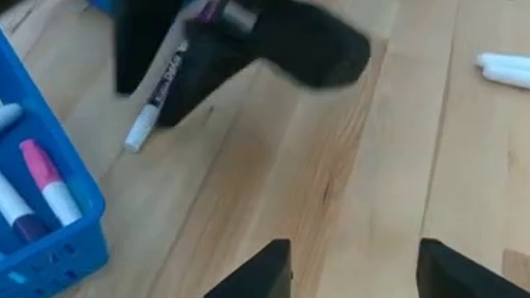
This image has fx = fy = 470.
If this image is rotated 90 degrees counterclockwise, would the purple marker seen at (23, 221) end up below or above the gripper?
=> below
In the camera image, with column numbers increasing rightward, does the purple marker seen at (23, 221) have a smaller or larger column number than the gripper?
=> smaller
